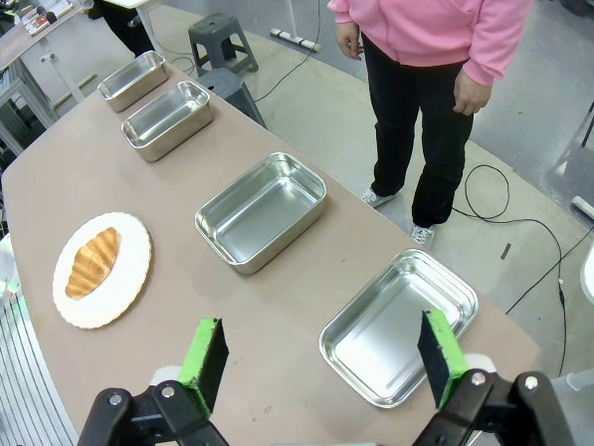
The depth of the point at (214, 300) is 20.2 in.
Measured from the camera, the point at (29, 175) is 30.4 in away.
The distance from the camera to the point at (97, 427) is 2.9 in.
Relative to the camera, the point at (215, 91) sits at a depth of 60.5 in.
